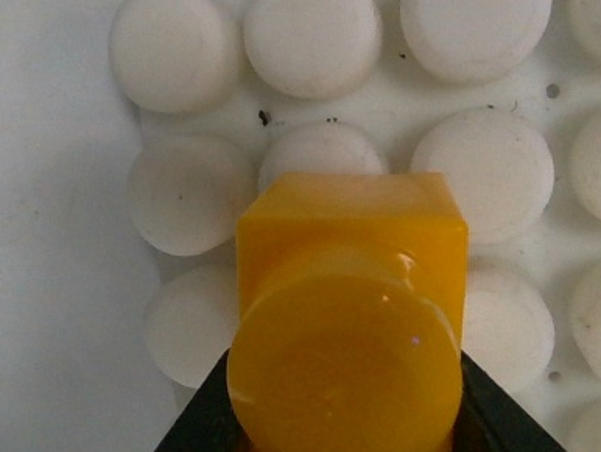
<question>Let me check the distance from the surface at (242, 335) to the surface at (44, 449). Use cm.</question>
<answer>Around 14.8 cm.</answer>
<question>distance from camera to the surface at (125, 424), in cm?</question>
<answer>Its depth is about 17.7 cm.</answer>
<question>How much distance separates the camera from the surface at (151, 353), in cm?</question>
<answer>Its depth is about 14.3 cm.</answer>
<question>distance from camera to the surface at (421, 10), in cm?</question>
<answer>11.7 cm from the camera.</answer>
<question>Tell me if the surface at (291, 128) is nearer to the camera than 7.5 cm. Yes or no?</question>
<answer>no</answer>
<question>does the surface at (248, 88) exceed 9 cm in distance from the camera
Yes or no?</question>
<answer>yes</answer>
